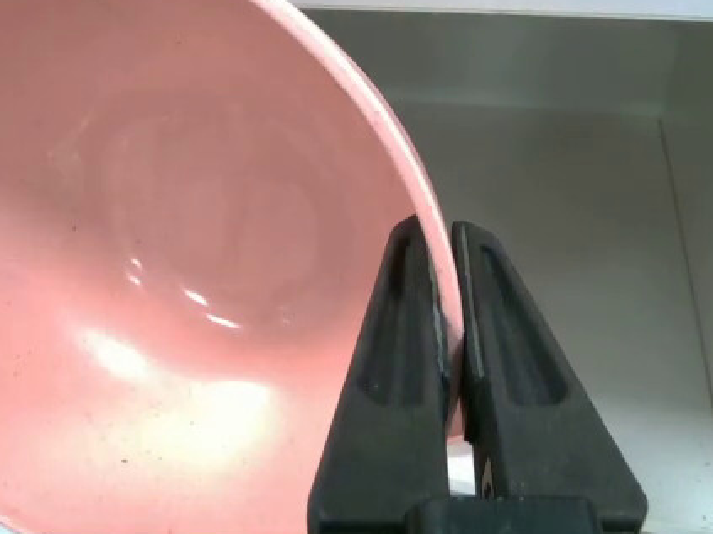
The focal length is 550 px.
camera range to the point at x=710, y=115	441 millimeters
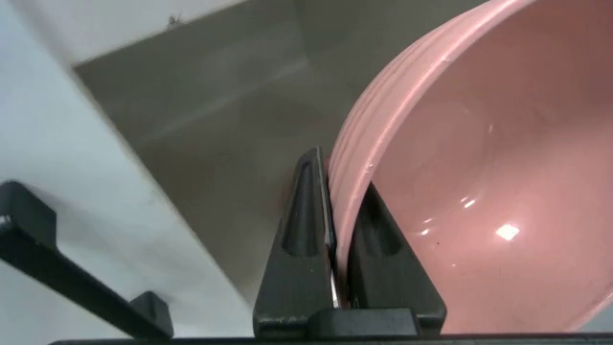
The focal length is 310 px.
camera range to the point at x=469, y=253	153 millimeters
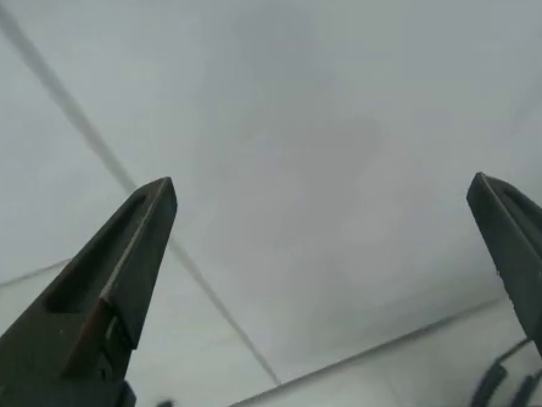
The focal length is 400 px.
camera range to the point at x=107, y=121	200 millimeters
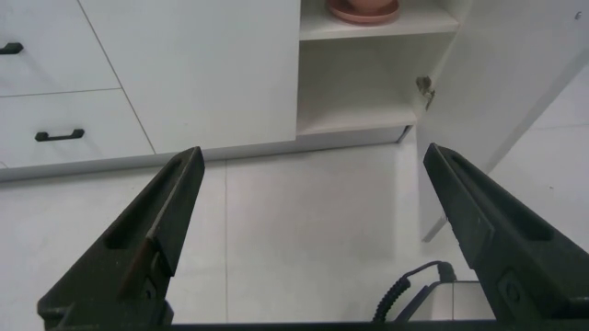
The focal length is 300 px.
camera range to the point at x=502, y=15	579 millimeters
